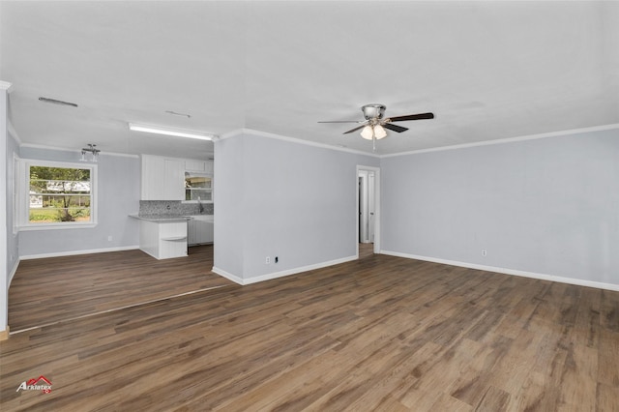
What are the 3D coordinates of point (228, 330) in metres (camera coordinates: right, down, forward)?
(-0.83, 1.28, 2.90)

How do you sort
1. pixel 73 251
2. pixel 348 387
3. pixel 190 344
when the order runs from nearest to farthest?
pixel 348 387, pixel 190 344, pixel 73 251

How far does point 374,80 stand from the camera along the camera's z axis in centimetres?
258

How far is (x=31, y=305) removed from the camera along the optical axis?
353cm

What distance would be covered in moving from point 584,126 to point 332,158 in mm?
3959

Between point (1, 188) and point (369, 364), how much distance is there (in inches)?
147

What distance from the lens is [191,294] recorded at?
398 centimetres

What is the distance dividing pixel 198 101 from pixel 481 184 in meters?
5.12

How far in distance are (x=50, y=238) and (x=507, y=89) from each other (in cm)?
863

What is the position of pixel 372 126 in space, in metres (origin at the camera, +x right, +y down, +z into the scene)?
(0.75, -0.94, 3.32)

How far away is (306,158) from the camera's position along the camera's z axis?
207 inches

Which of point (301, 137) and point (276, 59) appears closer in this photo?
point (276, 59)

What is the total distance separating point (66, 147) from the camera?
6.23m

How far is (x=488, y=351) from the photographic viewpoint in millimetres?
2521

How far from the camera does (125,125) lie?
167 inches

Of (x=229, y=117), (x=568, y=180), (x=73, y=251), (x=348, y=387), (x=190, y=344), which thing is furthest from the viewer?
(x=73, y=251)

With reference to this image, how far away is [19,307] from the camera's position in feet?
11.4

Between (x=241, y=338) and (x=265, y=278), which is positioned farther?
(x=265, y=278)

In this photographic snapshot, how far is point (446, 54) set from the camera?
214 cm

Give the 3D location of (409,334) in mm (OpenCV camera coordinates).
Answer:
(1006, 1288, 2836)

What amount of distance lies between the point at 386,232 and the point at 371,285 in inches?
108

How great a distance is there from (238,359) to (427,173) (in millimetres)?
5329
